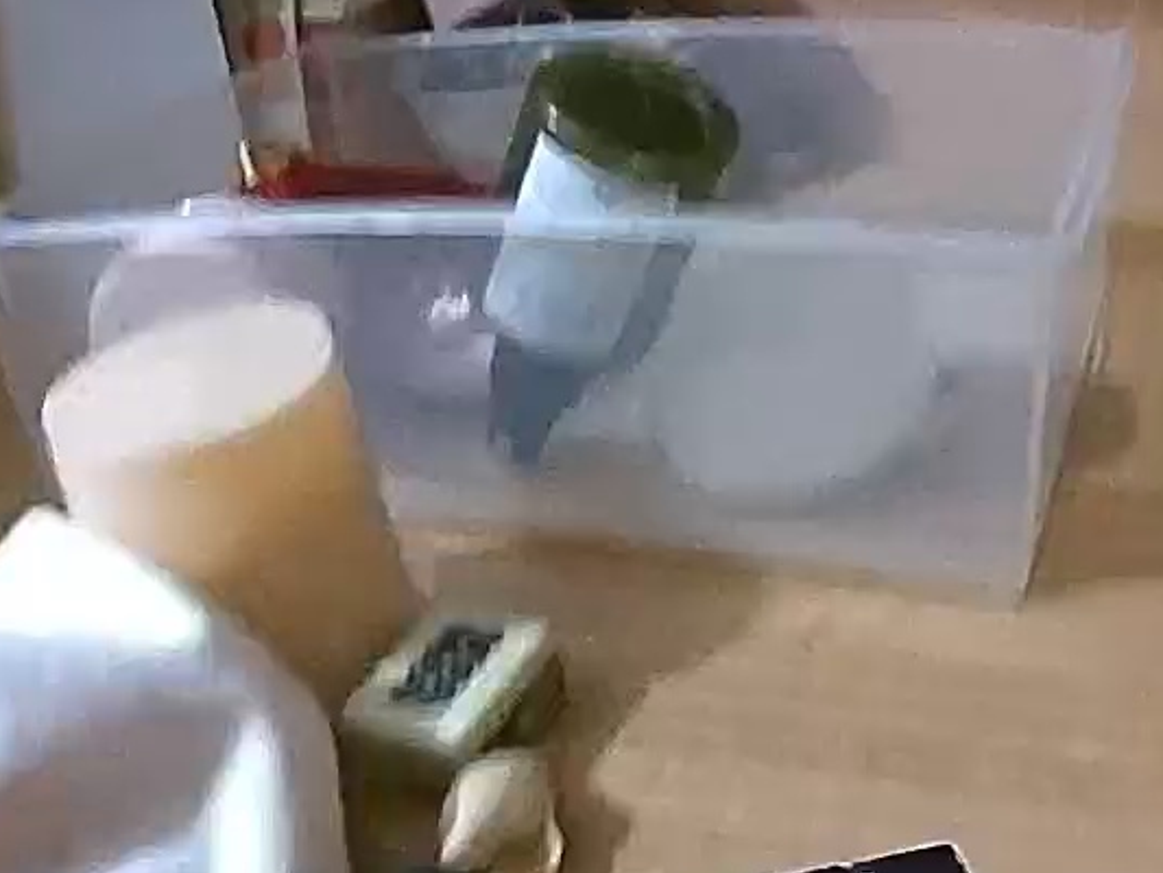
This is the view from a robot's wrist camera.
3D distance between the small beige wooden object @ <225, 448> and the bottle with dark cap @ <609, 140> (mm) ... 85
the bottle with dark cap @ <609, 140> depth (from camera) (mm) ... 225
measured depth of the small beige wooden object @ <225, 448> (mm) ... 197
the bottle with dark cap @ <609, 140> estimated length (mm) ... 76
